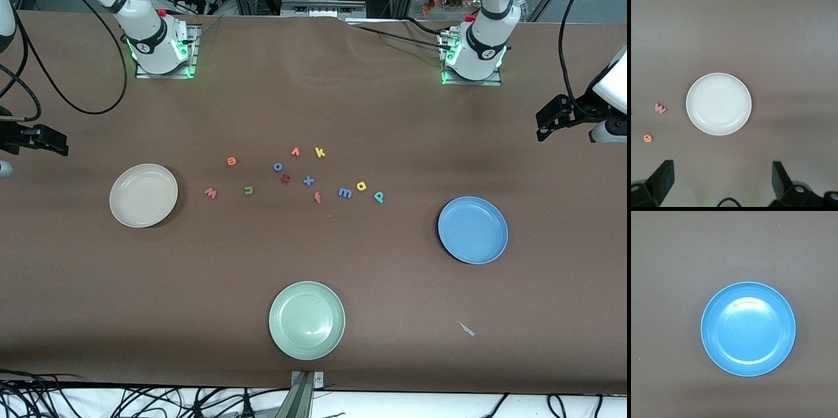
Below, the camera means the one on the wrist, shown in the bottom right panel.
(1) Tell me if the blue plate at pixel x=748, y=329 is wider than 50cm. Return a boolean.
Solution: False
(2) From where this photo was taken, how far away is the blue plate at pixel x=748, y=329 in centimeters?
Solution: The depth is 58.2cm.
